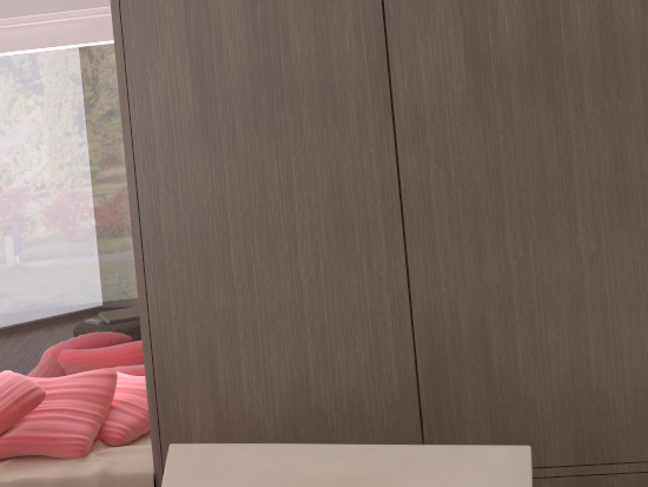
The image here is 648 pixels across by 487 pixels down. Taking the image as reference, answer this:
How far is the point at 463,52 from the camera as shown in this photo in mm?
2623

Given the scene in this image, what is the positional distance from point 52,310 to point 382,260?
134cm

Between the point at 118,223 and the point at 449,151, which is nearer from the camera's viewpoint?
the point at 449,151

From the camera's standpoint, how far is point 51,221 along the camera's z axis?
3460 millimetres

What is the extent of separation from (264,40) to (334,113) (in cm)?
26

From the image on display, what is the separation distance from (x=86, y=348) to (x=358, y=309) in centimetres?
120

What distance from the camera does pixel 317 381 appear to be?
2.71m

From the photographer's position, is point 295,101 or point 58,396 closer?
point 295,101

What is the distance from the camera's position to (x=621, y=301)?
104 inches

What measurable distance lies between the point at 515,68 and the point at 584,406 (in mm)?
854

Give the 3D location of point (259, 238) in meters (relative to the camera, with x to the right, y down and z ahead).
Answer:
(-0.17, -0.01, 2.69)

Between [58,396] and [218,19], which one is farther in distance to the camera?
[58,396]

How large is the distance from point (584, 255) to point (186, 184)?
102 centimetres

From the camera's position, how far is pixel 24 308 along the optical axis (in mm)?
3487

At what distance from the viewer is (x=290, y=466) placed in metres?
1.97

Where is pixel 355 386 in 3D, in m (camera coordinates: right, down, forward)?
(0.08, 0.36, 2.70)

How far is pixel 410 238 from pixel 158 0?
35.2 inches

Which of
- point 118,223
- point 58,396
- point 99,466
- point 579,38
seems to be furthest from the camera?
point 118,223

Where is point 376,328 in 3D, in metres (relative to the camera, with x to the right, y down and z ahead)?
(0.13, 0.21, 2.69)

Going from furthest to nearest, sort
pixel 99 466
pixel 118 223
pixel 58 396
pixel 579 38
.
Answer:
pixel 118 223, pixel 58 396, pixel 99 466, pixel 579 38

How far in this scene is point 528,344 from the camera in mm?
2665

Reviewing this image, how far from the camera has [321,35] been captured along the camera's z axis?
2.64m

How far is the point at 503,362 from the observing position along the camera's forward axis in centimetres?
267
